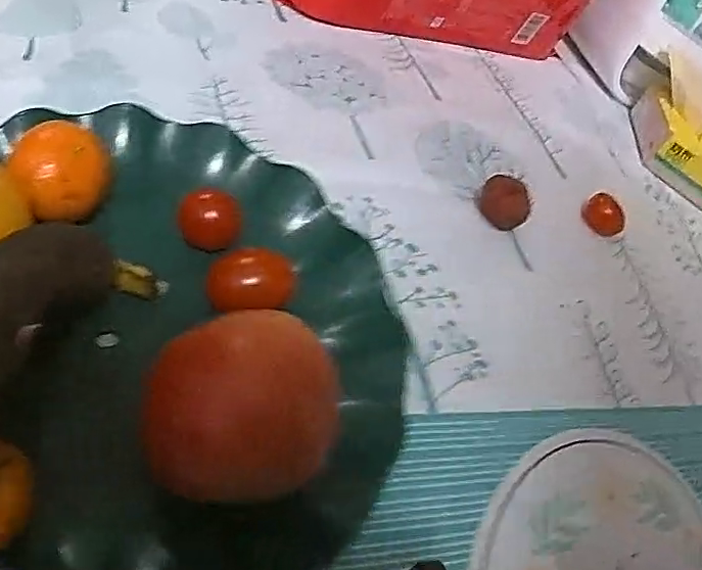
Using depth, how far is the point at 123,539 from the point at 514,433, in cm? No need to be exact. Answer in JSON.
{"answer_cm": 19}
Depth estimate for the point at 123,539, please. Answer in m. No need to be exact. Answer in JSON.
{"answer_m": 0.19}
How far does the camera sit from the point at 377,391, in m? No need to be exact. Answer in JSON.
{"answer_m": 0.25}
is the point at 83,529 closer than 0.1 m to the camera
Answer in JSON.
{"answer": false}
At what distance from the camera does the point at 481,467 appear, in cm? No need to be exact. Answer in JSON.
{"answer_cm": 27}
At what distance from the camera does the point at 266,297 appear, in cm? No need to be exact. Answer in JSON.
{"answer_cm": 25}
